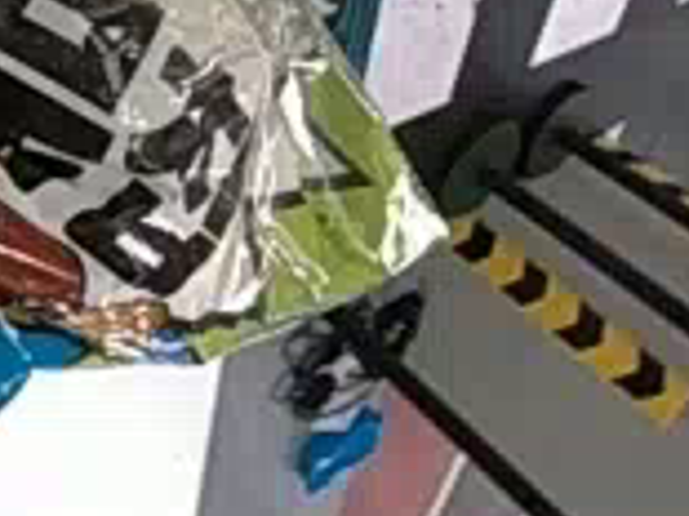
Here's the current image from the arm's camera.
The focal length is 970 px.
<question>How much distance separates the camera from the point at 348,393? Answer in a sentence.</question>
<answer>In this image, the depth of the point at 348,393 is roughly 305.4 centimetres.</answer>
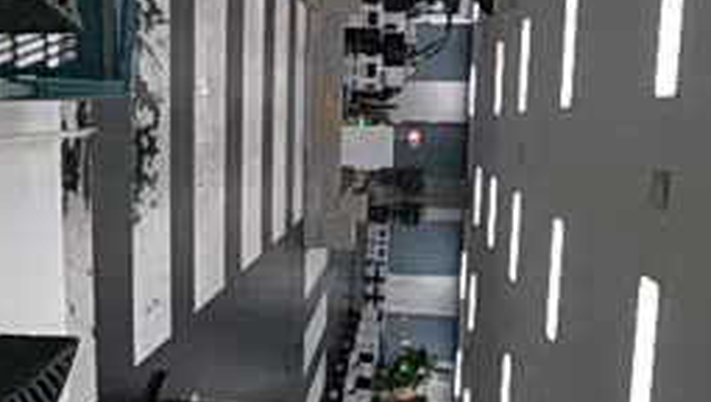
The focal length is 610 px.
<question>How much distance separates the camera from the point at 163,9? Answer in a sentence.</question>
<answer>In this image, the depth of the point at 163,9 is roughly 263.3 centimetres.</answer>
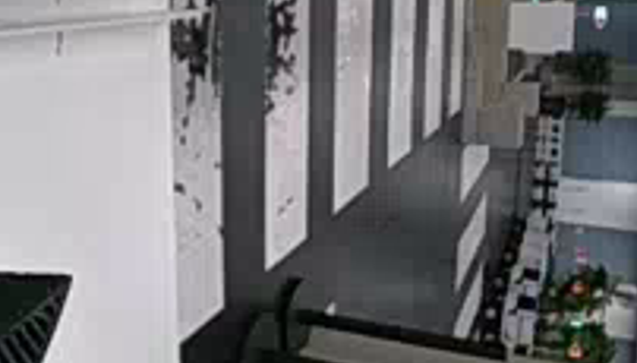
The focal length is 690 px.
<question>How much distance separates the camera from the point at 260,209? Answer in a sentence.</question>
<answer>In this image, the depth of the point at 260,209 is roughly 259.2 centimetres.</answer>
